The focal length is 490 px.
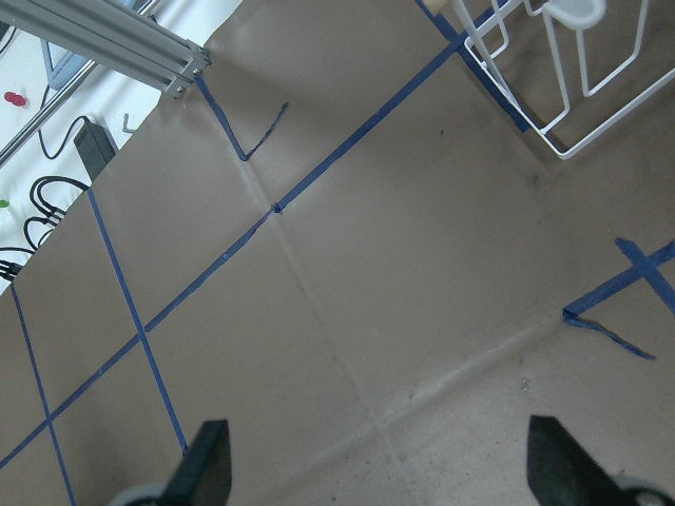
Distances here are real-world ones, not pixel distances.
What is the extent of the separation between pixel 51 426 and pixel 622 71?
2.664 ft

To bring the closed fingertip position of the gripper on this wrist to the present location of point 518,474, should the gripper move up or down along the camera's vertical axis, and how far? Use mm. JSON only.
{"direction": "down", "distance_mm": 114}

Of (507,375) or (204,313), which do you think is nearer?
(507,375)

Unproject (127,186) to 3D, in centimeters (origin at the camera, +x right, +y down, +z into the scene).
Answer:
(-28.4, -9.0, 65.5)

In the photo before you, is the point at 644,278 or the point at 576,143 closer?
the point at 644,278

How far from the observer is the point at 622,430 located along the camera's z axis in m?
0.35

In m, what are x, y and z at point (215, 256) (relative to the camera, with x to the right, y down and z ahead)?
(-0.142, 0.004, 0.562)

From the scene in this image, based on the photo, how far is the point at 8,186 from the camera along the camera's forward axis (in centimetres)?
96.3

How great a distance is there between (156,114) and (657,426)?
0.62 meters

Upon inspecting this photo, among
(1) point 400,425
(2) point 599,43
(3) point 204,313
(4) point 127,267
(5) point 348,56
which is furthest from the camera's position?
(4) point 127,267

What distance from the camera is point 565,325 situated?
37.0cm

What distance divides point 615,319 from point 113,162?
0.63 metres

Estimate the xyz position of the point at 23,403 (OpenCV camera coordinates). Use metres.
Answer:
(-0.485, 0.231, 0.748)

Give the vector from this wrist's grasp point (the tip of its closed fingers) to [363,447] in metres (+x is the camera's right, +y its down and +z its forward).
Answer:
(0.010, 0.120, 0.288)

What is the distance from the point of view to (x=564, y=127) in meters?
0.38

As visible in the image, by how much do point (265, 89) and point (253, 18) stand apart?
0.09 meters

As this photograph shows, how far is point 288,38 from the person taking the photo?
0.53 m

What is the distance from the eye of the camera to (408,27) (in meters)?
0.46

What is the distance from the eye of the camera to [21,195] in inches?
36.84

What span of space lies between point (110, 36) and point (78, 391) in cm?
46.9

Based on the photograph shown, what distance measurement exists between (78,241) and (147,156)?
17.8cm

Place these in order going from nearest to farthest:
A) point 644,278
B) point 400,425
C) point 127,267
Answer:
1. point 644,278
2. point 400,425
3. point 127,267

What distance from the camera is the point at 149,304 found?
0.61m

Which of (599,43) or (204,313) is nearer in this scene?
(599,43)

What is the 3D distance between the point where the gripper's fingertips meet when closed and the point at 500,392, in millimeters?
264

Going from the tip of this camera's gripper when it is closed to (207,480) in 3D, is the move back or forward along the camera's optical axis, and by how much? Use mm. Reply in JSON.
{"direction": "back", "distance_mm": 38}

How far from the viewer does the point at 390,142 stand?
458 mm
